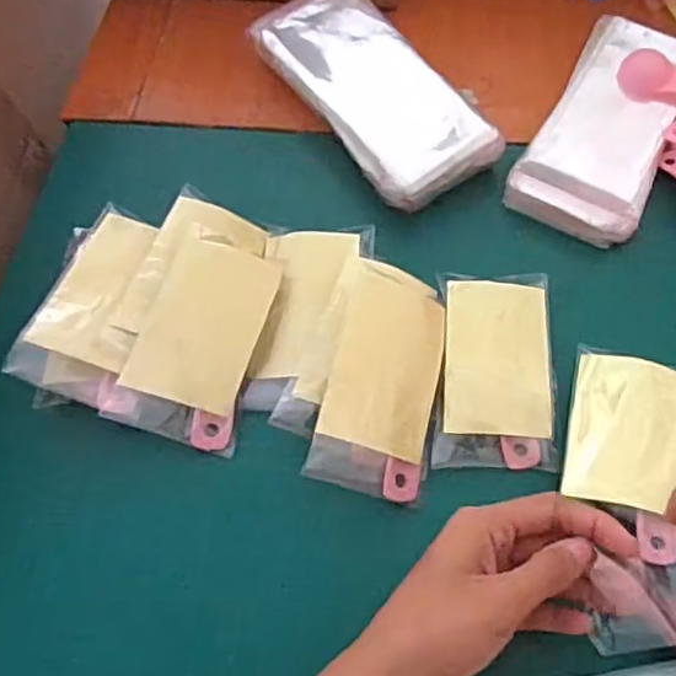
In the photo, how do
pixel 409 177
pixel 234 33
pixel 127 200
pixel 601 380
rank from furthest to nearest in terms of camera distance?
pixel 234 33 > pixel 127 200 > pixel 409 177 > pixel 601 380

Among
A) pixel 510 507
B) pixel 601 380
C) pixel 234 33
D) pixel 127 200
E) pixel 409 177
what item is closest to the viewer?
pixel 510 507

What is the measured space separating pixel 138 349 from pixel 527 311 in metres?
0.219

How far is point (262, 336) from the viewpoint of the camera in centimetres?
42.0

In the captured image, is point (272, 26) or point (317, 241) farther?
point (272, 26)

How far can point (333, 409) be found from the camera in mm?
374

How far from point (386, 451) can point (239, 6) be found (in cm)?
38.2

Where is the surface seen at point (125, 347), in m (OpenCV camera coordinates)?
(-0.110, 0.002, 0.412)

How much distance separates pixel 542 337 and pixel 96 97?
354 mm

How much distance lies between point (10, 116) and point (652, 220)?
1.475ft

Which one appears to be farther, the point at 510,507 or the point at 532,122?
the point at 532,122

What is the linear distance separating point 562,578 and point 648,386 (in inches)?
5.20

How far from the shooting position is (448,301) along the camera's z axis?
0.416 m

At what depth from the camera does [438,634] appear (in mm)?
295

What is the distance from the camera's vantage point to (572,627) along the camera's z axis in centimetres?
31.9

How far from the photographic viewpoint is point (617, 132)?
1.515ft

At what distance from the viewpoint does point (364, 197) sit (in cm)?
47.4

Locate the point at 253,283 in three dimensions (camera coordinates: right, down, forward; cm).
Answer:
(-4.6, -3.4, 42.8)

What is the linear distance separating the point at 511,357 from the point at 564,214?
10.6cm

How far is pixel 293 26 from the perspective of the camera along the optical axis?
1.621 ft

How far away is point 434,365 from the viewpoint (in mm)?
401

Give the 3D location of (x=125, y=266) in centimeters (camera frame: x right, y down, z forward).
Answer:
(-11.6, -4.4, 43.0)

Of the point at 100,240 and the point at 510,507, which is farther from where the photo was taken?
the point at 100,240
